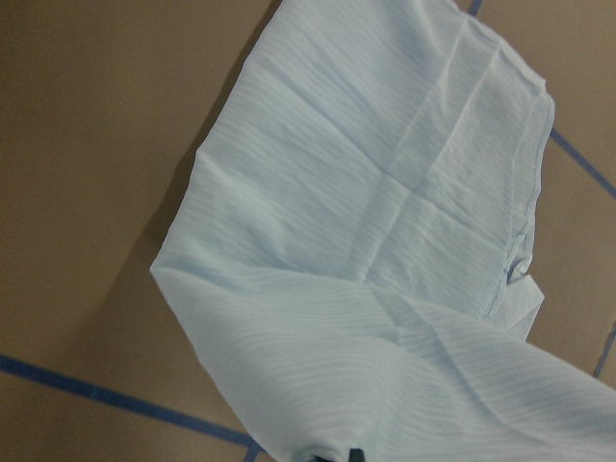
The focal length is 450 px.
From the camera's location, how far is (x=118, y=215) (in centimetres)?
28.3

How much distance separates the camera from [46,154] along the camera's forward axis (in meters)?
0.267

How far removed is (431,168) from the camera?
0.377 m

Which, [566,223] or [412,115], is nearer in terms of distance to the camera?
[412,115]

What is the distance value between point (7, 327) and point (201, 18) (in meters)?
0.231

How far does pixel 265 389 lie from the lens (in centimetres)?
17.0

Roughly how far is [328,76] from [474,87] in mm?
151

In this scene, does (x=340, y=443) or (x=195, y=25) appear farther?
(x=195, y=25)

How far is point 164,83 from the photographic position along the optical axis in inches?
11.56

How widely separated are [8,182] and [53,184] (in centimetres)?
2.3

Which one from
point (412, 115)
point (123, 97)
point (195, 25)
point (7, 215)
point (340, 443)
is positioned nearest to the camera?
point (340, 443)

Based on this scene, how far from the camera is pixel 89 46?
0.907ft

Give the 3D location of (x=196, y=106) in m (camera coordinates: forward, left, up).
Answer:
(0.302, 0.075, 0.086)

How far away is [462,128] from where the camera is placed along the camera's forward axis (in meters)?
0.396

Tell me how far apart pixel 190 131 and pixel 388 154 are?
0.156 m

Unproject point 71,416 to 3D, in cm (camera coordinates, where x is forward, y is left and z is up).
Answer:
(27.3, 14.5, -11.2)

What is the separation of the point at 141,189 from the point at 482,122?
304mm

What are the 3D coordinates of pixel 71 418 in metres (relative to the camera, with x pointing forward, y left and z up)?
(0.273, 0.145, -0.113)

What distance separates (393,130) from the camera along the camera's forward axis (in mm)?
362

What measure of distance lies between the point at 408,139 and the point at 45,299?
0.935 feet

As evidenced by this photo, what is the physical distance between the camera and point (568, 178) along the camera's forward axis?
1.641 ft

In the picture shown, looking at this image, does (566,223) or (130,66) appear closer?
(130,66)

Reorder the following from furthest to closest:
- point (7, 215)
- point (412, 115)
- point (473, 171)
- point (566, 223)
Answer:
point (566, 223) > point (473, 171) > point (412, 115) > point (7, 215)
